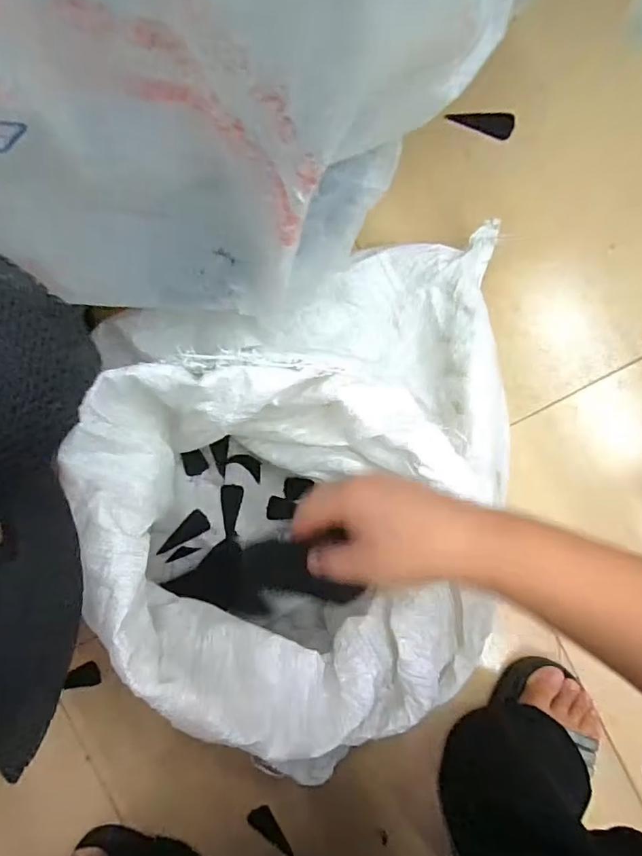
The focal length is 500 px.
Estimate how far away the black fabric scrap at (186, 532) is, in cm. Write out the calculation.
Opposite edges: (202, 511), (158, 555)
Real size ≈ 6.5 cm
Size in the image = √((202 - 158)² + (555 - 511)²) = 62 px
Depth = focal length × real size / size in the image = 500 × 6.5 / 62 = 52.4 cm
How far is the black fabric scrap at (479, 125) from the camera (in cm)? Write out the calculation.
Opposite edges: (444, 119), (515, 119)
Real size ≈ 7.6 cm
Size in the image = 515 - 444 = 71 px
Depth = focal length × real size / size in the image = 500 × 7.6 / 71 = 53.5 cm
